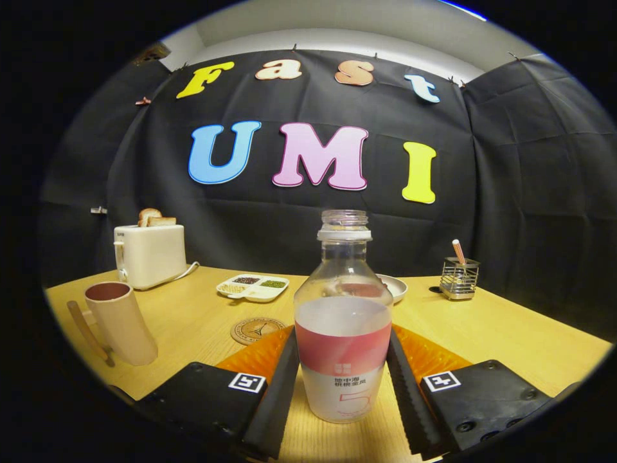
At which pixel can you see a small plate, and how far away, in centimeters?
(396, 286), 46.3 centimeters

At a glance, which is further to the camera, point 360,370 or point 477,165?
point 477,165

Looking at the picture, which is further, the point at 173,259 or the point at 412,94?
the point at 412,94

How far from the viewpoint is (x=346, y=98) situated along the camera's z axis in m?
0.741

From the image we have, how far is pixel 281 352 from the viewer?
10.6 cm

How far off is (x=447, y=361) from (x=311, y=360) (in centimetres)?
7.8

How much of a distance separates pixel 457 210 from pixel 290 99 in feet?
2.979

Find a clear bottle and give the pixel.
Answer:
(344, 321)

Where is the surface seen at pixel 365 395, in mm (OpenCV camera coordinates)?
(31, 128, 97)

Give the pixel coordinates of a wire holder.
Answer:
[459, 278]

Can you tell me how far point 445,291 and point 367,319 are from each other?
17.02 inches

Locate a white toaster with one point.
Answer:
(150, 254)

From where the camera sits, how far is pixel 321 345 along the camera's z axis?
0.099 meters

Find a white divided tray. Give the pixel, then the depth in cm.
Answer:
(252, 286), 44.0 cm

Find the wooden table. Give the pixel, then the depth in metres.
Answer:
[508, 334], 0.174 metres

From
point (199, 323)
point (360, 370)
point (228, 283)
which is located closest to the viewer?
point (360, 370)

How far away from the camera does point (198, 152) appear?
77.1 centimetres

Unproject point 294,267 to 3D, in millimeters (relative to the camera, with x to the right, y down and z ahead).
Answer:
(-55, 147, 757)

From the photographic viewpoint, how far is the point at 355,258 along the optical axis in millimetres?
114

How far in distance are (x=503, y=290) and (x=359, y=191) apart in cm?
75.6

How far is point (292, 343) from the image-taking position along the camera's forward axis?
0.381ft

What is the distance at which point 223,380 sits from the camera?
0.066 meters

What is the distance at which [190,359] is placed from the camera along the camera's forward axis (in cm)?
17.0
